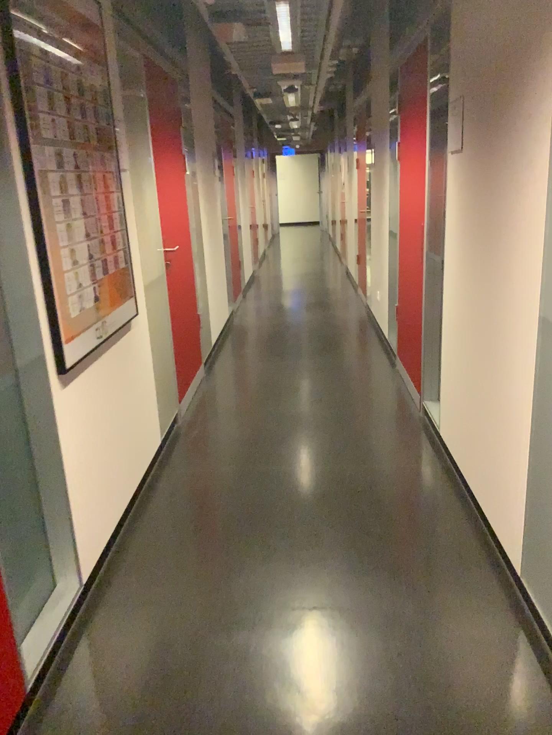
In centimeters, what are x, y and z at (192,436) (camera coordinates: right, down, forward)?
(-48, 45, 356)

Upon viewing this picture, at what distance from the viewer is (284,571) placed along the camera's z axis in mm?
2291

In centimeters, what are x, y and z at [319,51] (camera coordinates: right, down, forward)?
(31, -218, 434)

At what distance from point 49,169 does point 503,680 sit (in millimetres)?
2053

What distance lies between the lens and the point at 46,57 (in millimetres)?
1930

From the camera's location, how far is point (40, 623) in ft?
6.21

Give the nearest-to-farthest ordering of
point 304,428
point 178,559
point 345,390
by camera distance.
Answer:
1. point 178,559
2. point 304,428
3. point 345,390

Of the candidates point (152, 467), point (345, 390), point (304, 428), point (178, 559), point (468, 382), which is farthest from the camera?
point (345, 390)

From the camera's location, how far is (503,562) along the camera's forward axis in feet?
7.17

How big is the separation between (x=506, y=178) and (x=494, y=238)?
230 mm

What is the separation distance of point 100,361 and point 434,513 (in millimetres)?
1520

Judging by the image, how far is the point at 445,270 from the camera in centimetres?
296

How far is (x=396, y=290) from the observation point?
13.1ft

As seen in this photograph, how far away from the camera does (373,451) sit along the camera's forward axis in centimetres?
326

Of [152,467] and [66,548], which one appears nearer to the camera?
[66,548]

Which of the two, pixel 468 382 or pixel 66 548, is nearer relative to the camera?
pixel 66 548

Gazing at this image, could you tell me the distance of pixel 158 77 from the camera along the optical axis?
3463mm

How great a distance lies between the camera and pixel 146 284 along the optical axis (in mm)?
3236

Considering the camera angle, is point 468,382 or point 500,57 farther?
point 468,382

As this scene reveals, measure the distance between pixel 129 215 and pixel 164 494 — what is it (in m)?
1.35

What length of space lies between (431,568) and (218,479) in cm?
116

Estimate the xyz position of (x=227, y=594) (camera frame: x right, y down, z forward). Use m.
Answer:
(-0.17, 0.84, 2.18)

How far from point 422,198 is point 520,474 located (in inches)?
81.8
